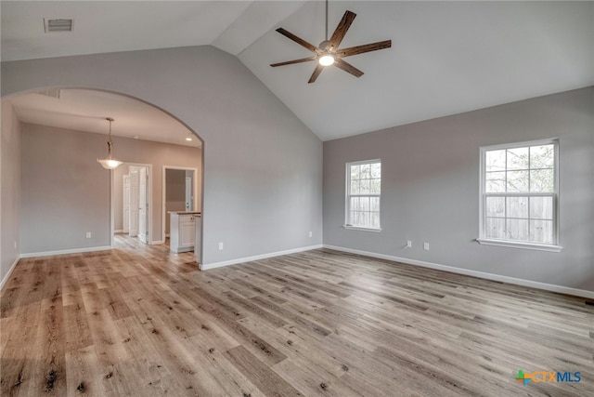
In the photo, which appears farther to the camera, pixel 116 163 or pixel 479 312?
pixel 116 163

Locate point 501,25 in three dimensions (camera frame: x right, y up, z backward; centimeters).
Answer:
(238, 201, -299)

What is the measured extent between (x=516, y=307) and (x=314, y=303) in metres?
2.37

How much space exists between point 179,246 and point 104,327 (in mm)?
3624

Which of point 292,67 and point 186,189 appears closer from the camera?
point 292,67

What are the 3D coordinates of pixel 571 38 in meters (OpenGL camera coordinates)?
(3.08, 1.79, -2.88)

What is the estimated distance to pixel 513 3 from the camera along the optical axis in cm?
277

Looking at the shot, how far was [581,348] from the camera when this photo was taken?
2.19 metres

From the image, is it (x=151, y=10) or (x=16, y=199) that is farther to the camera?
(x=16, y=199)

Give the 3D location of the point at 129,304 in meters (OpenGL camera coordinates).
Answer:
(-1.99, -1.26, -3.05)

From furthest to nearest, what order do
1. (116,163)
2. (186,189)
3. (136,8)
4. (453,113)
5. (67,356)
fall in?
(186,189) → (116,163) → (453,113) → (136,8) → (67,356)

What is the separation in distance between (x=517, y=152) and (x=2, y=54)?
257 inches

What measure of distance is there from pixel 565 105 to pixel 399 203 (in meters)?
2.64

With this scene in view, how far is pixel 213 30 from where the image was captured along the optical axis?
387 cm

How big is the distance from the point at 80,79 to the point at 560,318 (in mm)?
6177

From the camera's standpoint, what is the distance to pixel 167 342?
2.23 m

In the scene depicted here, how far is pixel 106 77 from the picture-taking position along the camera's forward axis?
342 centimetres

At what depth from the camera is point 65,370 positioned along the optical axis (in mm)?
1859

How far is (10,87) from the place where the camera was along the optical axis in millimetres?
2748

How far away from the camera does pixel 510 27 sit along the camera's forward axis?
297 cm

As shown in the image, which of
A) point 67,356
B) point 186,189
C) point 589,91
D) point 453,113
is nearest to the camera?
point 67,356

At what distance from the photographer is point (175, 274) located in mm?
4242

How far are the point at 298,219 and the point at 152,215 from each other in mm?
4245
